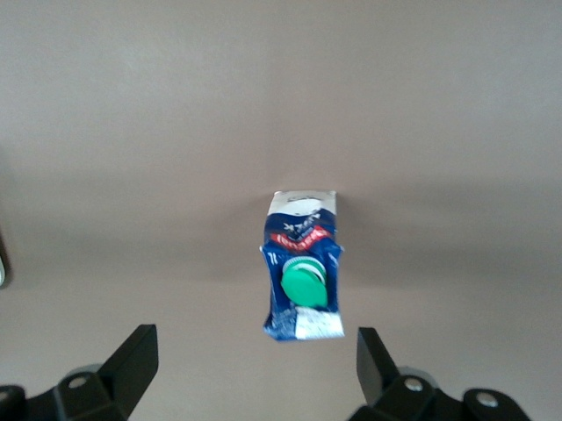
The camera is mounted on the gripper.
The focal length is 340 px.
point <439, 274> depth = 43 cm
farthest of point <261, 285> and point <436, 56> = point <261, 285>
point <459, 221> camera range = 41 cm
point-to-point distance point <72, 202>–point <436, 56> = 48 cm
